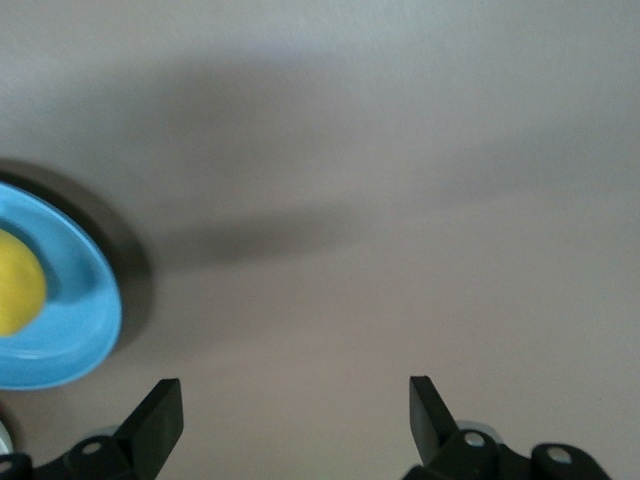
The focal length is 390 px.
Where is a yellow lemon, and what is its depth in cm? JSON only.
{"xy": [23, 284], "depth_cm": 27.6}
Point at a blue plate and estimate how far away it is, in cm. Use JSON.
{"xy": [72, 335], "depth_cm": 34.0}
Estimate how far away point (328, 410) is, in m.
0.414
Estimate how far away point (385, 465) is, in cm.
46.4
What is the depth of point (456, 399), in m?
0.418
